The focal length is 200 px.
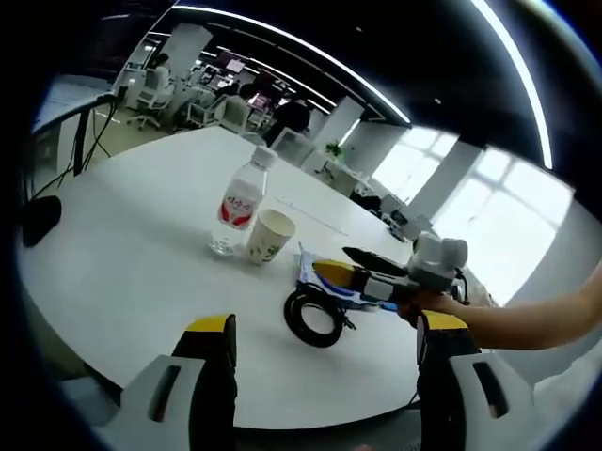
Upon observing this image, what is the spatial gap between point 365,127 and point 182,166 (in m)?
6.919

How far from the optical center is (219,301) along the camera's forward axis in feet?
0.746

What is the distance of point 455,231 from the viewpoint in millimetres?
2341

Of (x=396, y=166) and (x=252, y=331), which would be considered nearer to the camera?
(x=252, y=331)

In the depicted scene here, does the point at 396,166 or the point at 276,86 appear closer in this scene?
the point at 276,86

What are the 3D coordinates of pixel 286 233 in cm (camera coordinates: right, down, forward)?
(-5.6, 0.3, 32.6)

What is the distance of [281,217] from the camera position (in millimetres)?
343

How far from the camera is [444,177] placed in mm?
2819

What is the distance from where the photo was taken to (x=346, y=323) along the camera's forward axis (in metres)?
0.322

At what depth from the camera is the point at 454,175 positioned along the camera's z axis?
2.638 metres

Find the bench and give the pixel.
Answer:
[122, 263]

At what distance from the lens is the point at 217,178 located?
474 millimetres

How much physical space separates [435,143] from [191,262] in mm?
4315

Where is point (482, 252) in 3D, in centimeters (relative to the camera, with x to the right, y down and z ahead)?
(205.5, 26.3, 190.5)

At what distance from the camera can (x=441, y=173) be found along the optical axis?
288.9 cm

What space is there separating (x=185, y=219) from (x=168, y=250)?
86 millimetres

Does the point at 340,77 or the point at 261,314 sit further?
the point at 340,77

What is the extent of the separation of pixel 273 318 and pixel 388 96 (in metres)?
5.042
